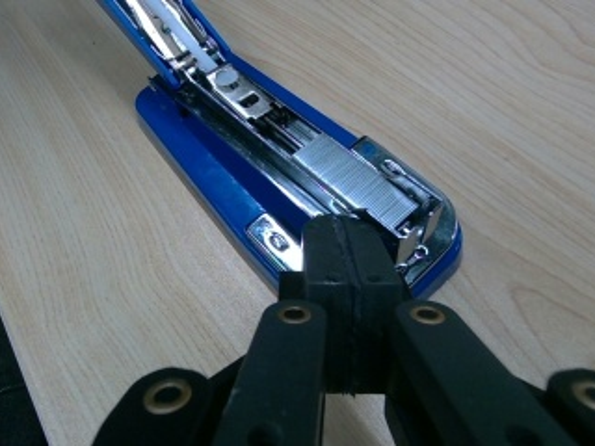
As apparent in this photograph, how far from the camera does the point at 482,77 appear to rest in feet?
0.559

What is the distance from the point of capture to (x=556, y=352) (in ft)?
0.373

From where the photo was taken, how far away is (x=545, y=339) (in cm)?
11.6

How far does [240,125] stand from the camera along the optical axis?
5.05 inches

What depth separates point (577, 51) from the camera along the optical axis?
17.4cm

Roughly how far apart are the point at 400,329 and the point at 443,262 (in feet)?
0.194

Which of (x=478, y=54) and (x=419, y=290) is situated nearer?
(x=419, y=290)

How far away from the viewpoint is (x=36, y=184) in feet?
0.521

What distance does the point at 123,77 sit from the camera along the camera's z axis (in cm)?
18.7

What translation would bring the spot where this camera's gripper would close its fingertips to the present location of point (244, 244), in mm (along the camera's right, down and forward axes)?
(-26, 0, 16)

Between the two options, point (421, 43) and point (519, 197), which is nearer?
point (519, 197)

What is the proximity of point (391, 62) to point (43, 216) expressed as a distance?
156 mm

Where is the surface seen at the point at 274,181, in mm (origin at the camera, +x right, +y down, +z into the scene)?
(-7, -13, 122)

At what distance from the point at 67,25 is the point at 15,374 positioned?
7.02 inches

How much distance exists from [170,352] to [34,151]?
0.358 ft

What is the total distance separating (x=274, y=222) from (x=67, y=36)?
6.54 inches

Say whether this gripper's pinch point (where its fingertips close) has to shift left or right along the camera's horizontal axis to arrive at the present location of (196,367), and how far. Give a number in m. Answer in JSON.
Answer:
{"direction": "left", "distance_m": 0.040}

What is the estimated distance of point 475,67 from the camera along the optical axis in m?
0.174

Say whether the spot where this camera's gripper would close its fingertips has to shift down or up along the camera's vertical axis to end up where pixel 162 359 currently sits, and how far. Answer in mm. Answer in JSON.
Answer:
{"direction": "down", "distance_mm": 35}

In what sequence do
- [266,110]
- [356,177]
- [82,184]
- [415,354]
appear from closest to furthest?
[415,354], [356,177], [266,110], [82,184]

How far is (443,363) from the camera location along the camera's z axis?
57mm

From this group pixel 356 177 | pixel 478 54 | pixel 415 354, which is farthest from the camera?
pixel 478 54

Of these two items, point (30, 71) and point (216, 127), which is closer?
point (216, 127)

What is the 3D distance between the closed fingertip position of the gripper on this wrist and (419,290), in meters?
0.030

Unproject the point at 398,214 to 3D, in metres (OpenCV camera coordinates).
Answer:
(0.022, -0.002, 0.088)

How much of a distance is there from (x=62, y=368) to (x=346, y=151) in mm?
107

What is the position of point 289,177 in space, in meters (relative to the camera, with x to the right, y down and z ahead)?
(-0.002, -0.013, 0.117)
